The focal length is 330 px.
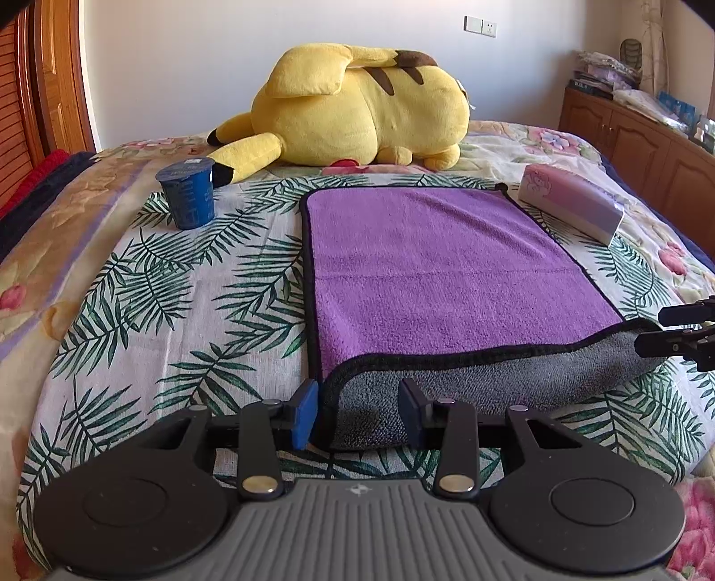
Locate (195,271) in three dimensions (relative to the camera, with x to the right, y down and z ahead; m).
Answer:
(-0.148, -0.034, 0.270)

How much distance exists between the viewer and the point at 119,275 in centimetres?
26.1

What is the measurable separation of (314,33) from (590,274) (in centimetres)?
145.7

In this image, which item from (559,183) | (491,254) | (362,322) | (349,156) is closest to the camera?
(362,322)

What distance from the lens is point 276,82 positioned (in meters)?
0.390

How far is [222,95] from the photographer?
46.85 inches

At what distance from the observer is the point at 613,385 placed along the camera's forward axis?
0.185 m

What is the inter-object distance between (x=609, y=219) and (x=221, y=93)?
1.543 meters

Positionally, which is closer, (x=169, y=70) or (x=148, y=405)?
(x=148, y=405)

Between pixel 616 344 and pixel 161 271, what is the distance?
397 mm

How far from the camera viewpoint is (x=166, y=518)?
0.144 feet

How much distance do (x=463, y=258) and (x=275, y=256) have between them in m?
0.170

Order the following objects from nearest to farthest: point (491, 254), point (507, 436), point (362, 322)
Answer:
point (507, 436)
point (362, 322)
point (491, 254)

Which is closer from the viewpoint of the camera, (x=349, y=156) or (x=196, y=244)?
(x=196, y=244)

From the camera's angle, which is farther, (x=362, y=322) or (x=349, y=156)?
(x=349, y=156)

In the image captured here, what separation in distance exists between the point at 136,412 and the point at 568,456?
0.219 meters

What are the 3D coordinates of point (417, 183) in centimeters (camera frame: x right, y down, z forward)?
(7.8, -17.4, 43.0)

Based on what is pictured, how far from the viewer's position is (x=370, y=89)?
46.3cm

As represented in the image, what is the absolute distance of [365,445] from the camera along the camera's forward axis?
0.520ft

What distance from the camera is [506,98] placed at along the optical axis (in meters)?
1.342

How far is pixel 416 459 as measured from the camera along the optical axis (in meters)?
0.163

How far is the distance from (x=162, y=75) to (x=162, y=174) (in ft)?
4.521

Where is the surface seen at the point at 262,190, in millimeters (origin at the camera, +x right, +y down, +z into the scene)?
(-128, -155, 401)
